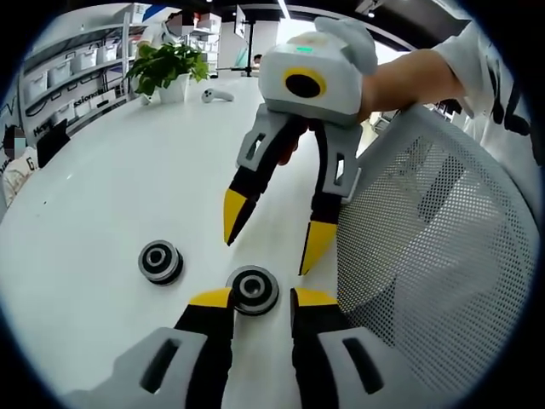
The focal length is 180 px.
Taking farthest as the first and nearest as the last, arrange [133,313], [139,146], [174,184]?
[139,146]
[174,184]
[133,313]

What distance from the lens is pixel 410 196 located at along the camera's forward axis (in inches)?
6.15

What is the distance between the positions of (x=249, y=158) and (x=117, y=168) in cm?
29.9

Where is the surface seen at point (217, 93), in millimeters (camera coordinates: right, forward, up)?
(-200, 565, 432)

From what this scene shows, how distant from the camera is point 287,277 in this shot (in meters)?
0.16

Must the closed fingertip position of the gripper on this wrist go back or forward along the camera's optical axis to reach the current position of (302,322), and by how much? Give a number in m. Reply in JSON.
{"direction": "back", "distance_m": 0.045}

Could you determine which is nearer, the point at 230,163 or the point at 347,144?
the point at 347,144

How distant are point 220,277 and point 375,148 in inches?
9.95

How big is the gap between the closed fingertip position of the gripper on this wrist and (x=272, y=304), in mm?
25

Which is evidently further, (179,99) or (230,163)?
(179,99)

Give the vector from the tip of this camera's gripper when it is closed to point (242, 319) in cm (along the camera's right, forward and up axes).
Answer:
(-2.7, 1.2, -3.5)

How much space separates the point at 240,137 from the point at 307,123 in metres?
0.24

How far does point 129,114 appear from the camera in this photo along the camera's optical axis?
20.38 inches

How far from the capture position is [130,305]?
112 millimetres

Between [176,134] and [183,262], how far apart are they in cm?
32.6

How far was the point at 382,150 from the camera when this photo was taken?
0.677 feet

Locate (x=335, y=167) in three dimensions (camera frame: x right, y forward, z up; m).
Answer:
(0.050, 0.130, 0.031)

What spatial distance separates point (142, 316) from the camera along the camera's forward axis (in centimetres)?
10.9

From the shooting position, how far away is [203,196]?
0.729ft

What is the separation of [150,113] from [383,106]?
27.67 inches

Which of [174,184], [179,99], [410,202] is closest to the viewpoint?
[410,202]

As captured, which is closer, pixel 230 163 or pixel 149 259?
pixel 149 259

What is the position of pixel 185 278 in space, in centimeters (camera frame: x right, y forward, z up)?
(-7.9, 14.5, -6.6)

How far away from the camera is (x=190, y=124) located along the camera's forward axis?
1.300 ft

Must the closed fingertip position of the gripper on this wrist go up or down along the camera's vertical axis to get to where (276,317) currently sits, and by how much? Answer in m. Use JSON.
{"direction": "down", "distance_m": 0.034}

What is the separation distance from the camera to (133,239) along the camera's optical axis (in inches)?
6.37
